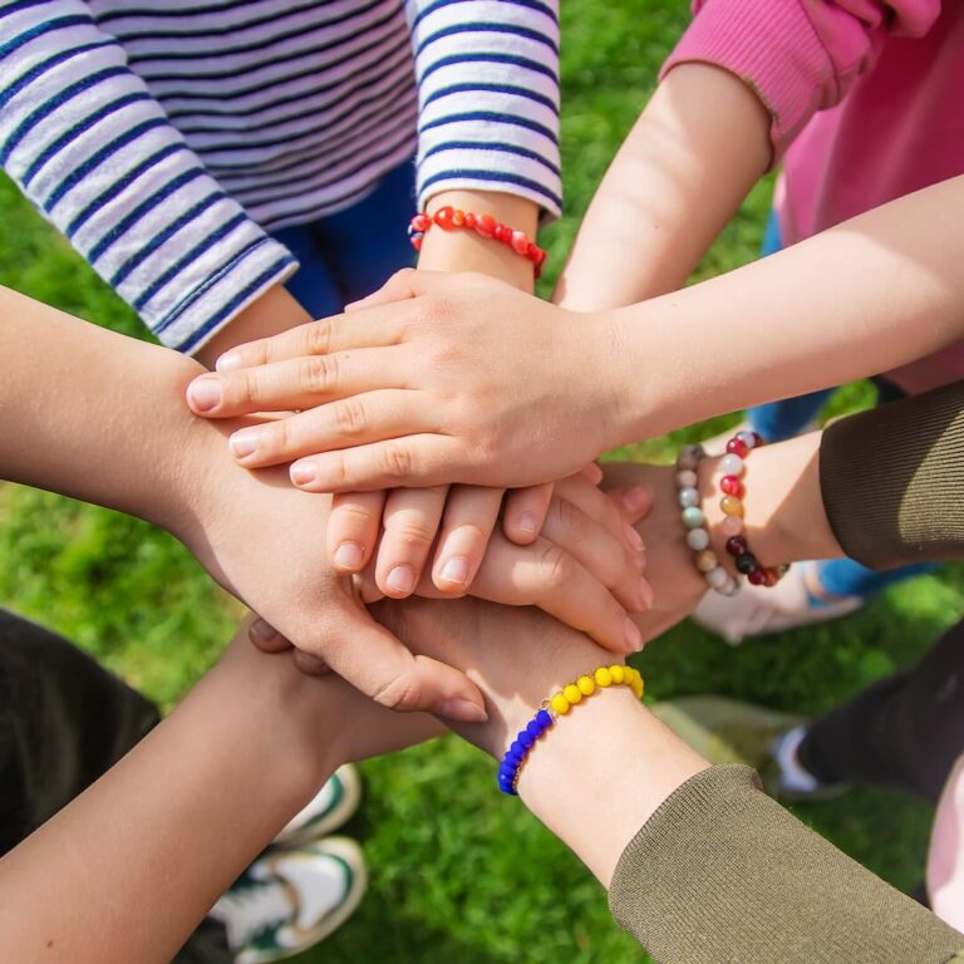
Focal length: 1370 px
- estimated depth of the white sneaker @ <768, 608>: 1.2 m
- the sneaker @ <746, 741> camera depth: 1.2 m
